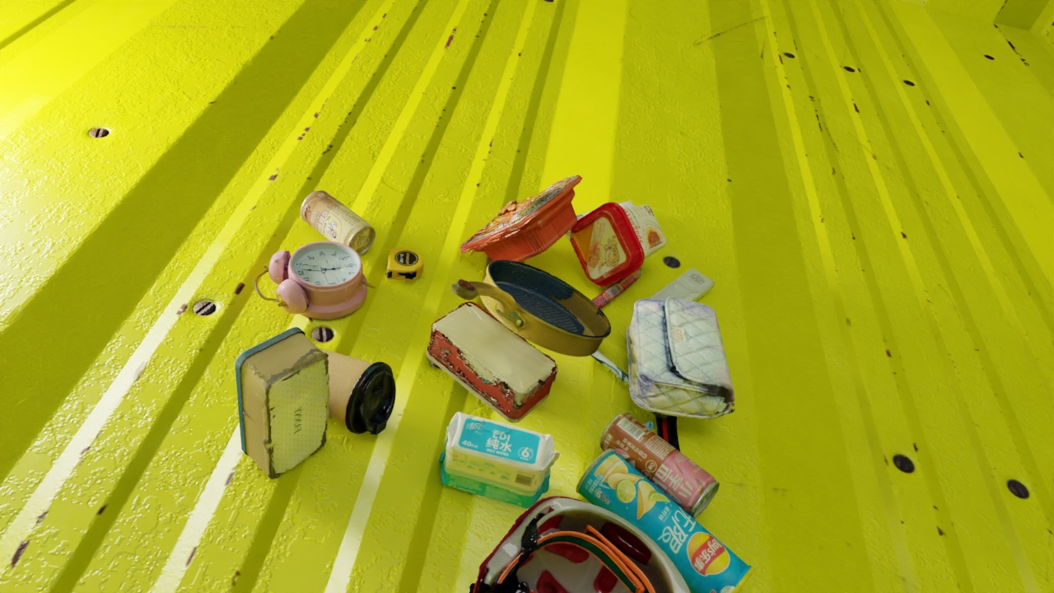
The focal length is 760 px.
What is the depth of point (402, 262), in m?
1.143
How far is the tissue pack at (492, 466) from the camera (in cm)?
89.7
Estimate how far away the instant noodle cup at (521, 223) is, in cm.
119.6
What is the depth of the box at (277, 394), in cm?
84.8
